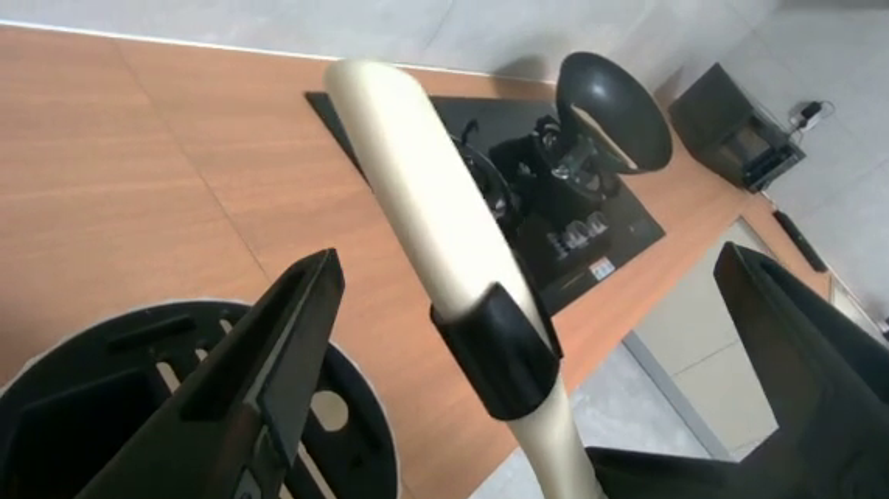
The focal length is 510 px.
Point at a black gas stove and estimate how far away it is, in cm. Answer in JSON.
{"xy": [577, 224], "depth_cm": 86.4}
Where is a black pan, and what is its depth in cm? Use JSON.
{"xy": [600, 90], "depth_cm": 100.9}
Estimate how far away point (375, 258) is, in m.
0.57
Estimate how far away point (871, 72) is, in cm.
166.2
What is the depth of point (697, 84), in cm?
163.2
